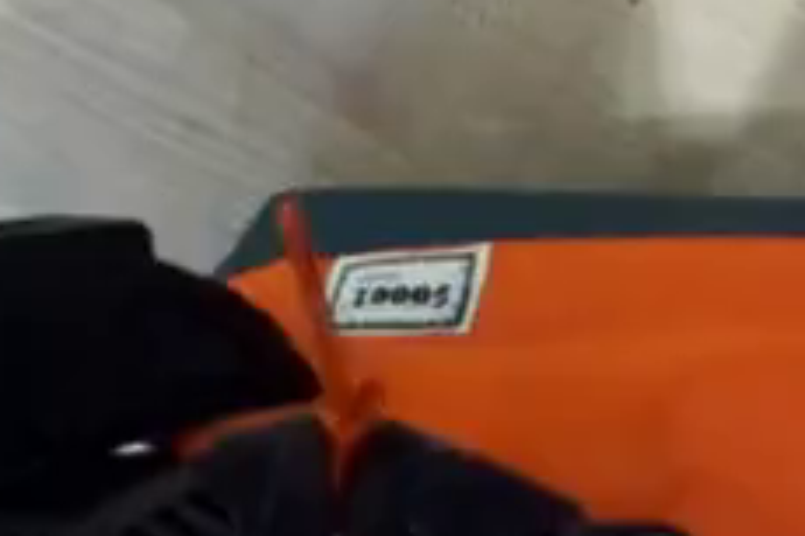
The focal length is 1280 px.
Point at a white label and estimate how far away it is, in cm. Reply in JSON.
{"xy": [400, 292], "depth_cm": 26.3}
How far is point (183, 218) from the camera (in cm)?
32.7
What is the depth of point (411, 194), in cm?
29.1
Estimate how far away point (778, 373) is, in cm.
21.6
